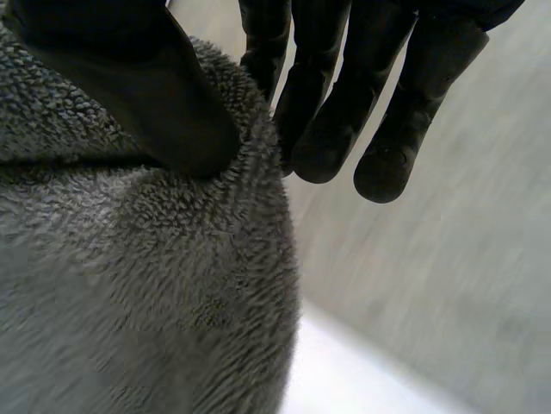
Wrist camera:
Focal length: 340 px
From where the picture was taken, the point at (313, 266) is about 663 mm away.
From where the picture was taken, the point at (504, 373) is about 517 mm away.
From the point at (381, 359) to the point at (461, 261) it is 218 mm.
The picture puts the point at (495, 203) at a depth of 538 mm.
